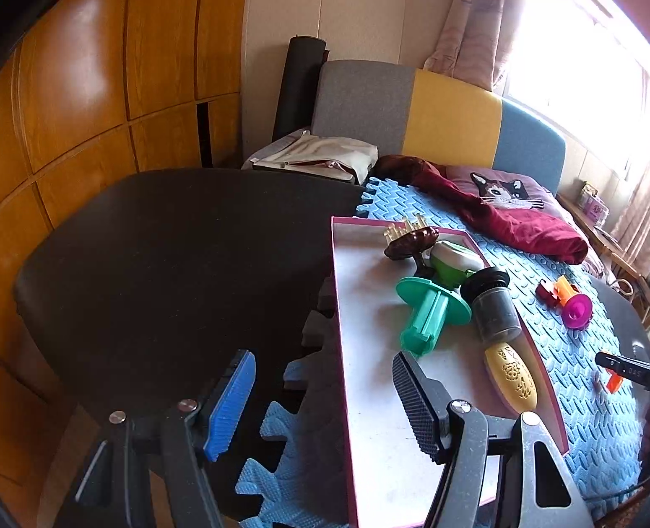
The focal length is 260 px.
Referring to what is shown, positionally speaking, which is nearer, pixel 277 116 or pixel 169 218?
pixel 169 218

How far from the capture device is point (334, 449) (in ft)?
0.455

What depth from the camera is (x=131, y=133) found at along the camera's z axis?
1.983 ft

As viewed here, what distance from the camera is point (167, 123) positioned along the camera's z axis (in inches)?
29.73

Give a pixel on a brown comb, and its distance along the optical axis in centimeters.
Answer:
(411,240), 24.8 centimeters

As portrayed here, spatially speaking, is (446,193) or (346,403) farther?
(446,193)

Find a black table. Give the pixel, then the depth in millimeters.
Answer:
(178,253), 307 millimeters

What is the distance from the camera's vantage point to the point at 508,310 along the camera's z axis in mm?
192

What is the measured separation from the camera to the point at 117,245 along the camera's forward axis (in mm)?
320

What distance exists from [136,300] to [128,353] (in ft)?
0.246

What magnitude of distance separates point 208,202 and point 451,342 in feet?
1.404

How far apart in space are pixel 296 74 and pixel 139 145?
713mm

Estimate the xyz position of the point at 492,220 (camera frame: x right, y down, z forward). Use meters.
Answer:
(0.275, -0.078, 0.357)

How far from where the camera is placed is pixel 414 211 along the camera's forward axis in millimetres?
411

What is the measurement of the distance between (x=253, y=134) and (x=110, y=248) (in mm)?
1220

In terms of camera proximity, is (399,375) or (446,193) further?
(446,193)

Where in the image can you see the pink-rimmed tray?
(367, 370)

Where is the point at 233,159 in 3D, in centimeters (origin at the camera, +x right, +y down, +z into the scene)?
(-49.8, -58.1, 127.4)

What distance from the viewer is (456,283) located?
23.9cm

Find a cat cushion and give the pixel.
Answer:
[501, 190]

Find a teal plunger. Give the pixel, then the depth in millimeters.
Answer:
(430, 311), 192 millimeters

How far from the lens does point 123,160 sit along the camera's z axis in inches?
24.21

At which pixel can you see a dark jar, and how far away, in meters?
(493, 314), 0.196 meters
